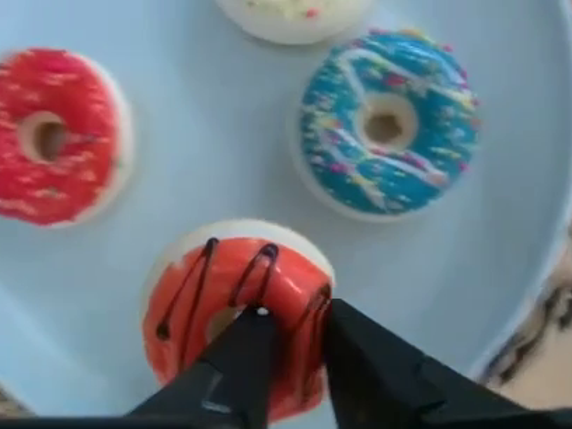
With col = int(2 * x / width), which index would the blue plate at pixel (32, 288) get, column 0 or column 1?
Column 0

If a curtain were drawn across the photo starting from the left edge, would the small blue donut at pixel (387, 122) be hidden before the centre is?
No

